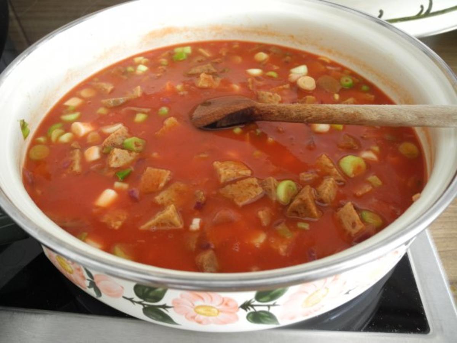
Depth of the surface at column 5, row 274 from the viewer? Reply in plain English.

Approximately 44.7 cm.

State how much farther from the camera the surface at column 53, row 43 is than the surface at column 419, row 275. Reply in plain English.

Roughly 7.6 cm farther from the camera.

depth from camera for the seitan chunk located at column 243, row 191
Reply in plain English.

Looks like 44.2 cm.

